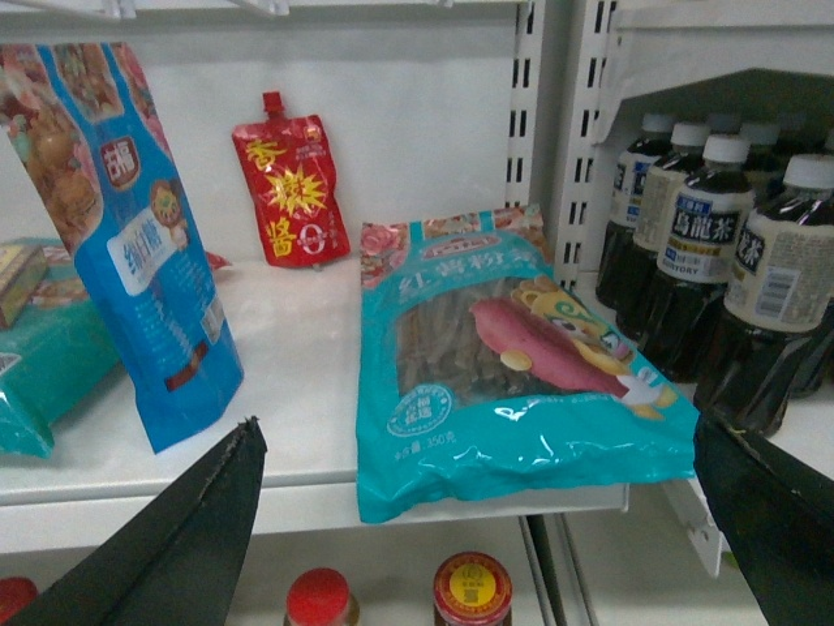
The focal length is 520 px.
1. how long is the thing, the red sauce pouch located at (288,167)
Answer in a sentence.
Judging from the image, the red sauce pouch located at (288,167) is about 176 mm long.
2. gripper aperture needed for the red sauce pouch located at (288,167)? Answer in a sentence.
Side to side, the width of the red sauce pouch located at (288,167) is about 91 mm.
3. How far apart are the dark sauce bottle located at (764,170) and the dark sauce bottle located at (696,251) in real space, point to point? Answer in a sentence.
The dark sauce bottle located at (764,170) and the dark sauce bottle located at (696,251) are 120 mm apart.
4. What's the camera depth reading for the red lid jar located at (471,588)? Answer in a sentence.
The camera sees the red lid jar located at (471,588) at a depth of 433 mm.
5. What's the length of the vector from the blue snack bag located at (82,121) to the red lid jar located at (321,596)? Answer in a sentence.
Taking depth into account, the blue snack bag located at (82,121) and the red lid jar located at (321,596) are 357 mm apart.
